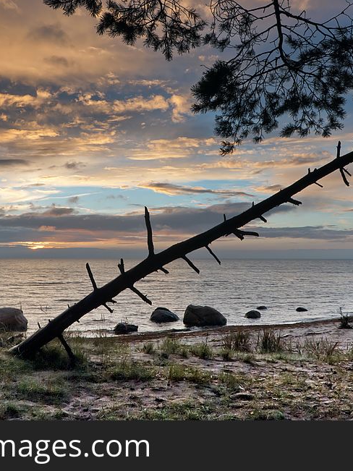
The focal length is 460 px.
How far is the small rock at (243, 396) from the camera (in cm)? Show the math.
Edge pixels: (230, 396), (254, 396)
True size ≈ 34.7 cm
Apparent size = 254 - 230 = 24 px
Depth = focal length × true size / apparent size = 460 × 34.7 / 24 = 665.1 cm
